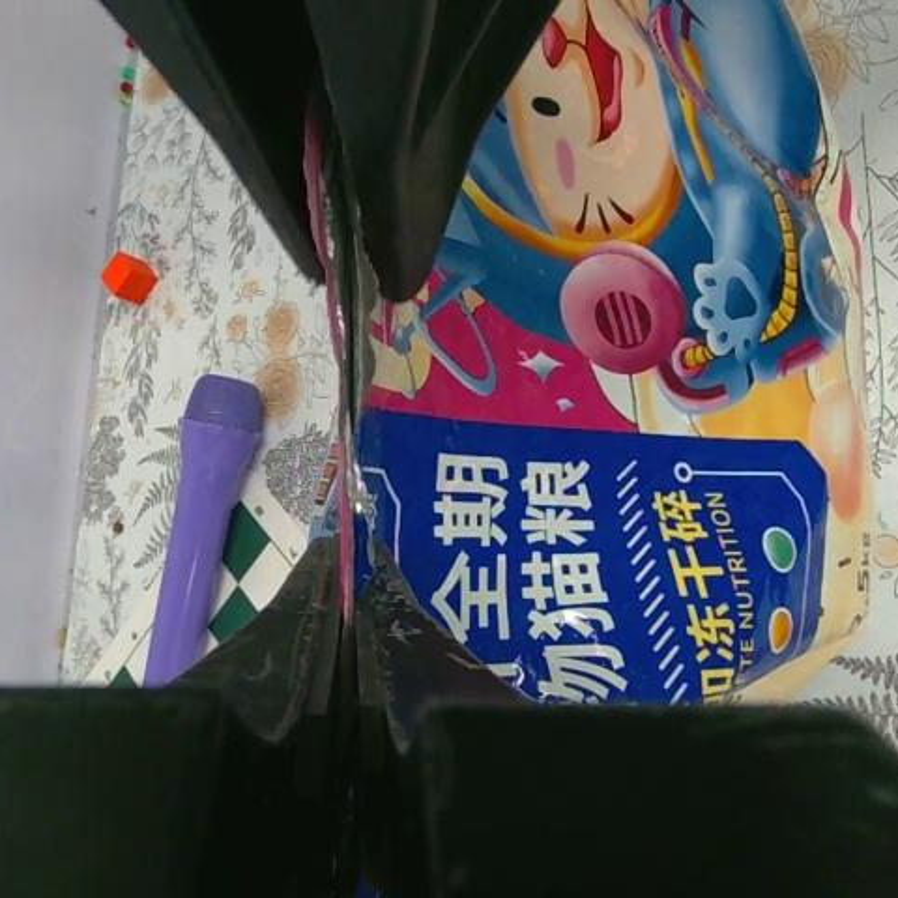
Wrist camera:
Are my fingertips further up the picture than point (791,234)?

No.

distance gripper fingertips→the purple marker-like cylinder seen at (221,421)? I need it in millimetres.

Roughly 337 mm.

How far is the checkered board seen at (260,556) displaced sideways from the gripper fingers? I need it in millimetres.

Left by 59 mm.

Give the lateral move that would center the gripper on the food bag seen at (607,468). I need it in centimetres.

Right by 6.0 cm.

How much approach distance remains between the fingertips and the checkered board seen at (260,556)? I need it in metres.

Roughly 0.188 m.

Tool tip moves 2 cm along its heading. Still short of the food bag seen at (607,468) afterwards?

Yes.

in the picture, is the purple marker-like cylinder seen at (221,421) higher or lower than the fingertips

Higher.

